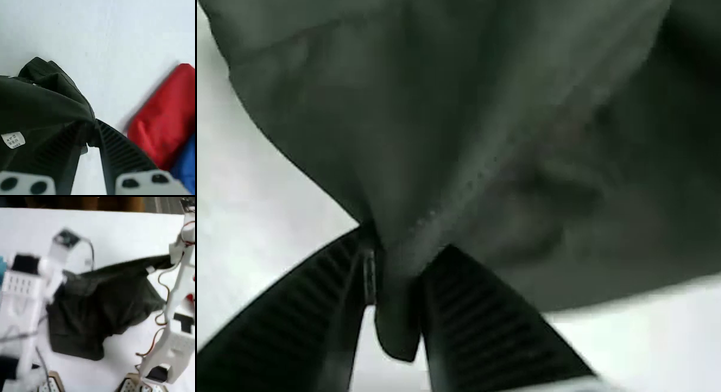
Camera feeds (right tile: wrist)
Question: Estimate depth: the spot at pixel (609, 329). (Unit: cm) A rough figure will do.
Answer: About 27 centimeters from the camera.

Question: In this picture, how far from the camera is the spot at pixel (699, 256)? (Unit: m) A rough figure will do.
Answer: It's roughly 0.25 meters from the lens.

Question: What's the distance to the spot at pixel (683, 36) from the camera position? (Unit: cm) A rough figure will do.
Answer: Roughly 23 centimeters from the viewpoint.

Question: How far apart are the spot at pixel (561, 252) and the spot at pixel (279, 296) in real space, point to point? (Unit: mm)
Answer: Straight line: 165 millimeters.

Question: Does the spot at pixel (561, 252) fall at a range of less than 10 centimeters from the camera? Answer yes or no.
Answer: No.

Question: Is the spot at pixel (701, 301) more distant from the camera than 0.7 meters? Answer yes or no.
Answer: No.

